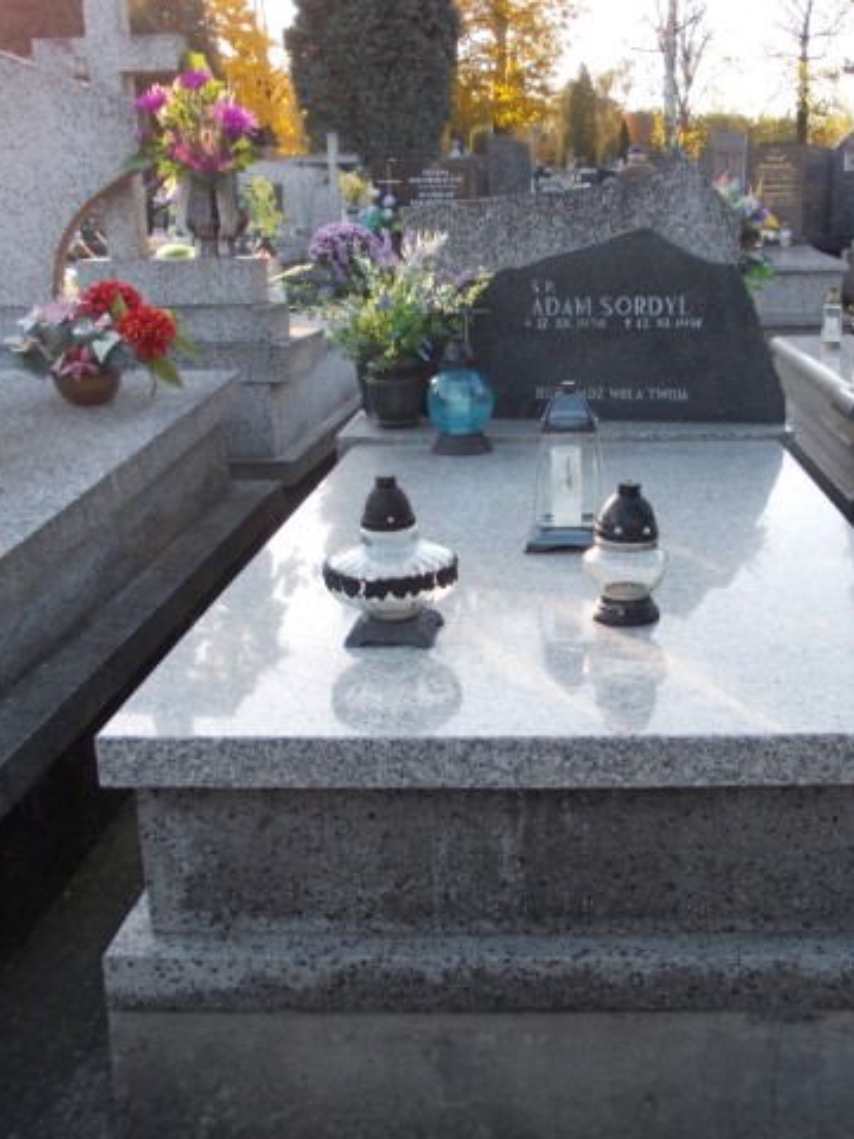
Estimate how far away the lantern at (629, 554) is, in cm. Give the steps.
Edges: (618, 484), (642, 628)
Physical size ≈ 19.5 cm
Apparent size = √((642 - 618)² + (628 - 484)²) = 146 px
Focal length ≈ 1230 px
Depth = focal length × physical size / apparent size = 1230 × 19.5 / 146 = 164.3 cm
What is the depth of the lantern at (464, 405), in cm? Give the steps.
Edges: (458, 339), (458, 456)
Physical size ≈ 25.9 cm
Apparent size = 456 - 339 = 117 px
Depth = focal length × physical size / apparent size = 1230 × 25.9 / 117 = 272.3 cm
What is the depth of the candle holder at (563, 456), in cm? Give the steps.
Edges: (572, 381), (552, 552)
Physical size ≈ 29.2 cm
Apparent size = √((572 - 552)² + (552 - 381)²) = 172 px
Depth = focal length × physical size / apparent size = 1230 × 29.2 / 172 = 208.8 cm
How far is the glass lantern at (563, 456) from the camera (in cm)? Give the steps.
Edges: (572, 381), (552, 552)
Physical size ≈ 29.2 cm
Apparent size = √((572 - 552)² + (552 - 381)²) = 172 px
Depth = focal length × physical size / apparent size = 1230 × 29.2 / 172 = 208.8 cm
